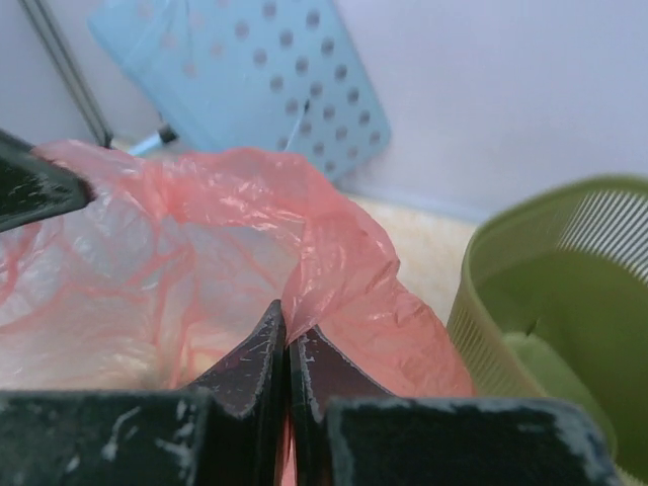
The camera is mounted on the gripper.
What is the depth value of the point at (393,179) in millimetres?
781 mm.

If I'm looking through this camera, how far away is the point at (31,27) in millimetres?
Roughly 739 mm.

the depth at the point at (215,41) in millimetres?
Maybe 560 mm.

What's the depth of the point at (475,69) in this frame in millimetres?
Close to 594 mm.

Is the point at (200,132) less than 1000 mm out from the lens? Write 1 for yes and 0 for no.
1

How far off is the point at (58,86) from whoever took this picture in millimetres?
It's roughly 823 mm from the lens.

